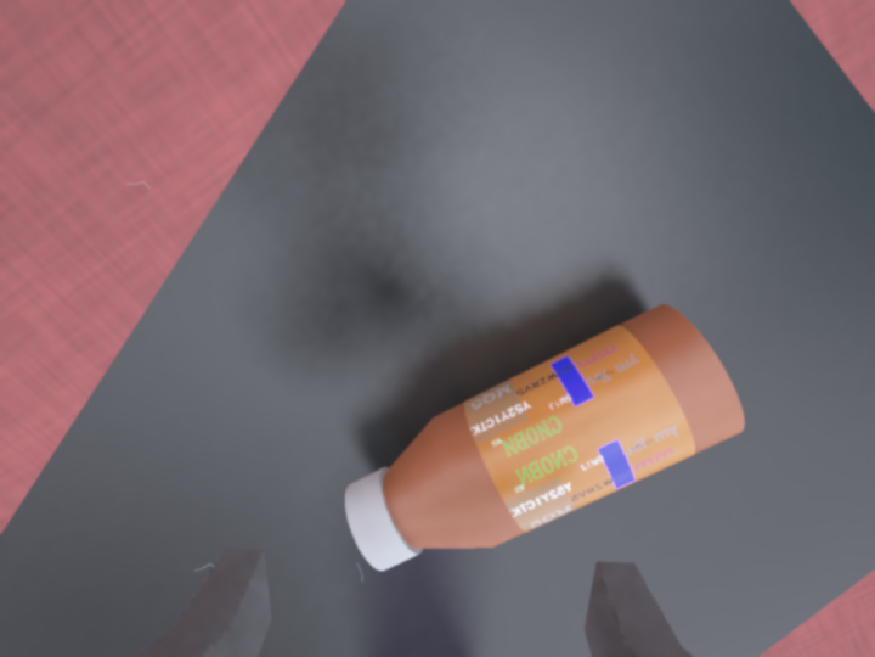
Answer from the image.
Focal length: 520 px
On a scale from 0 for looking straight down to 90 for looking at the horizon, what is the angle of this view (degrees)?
24
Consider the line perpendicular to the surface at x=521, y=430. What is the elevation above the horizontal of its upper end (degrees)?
37
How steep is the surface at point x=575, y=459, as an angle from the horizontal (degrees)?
17
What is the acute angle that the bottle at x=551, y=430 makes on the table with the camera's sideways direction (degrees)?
28
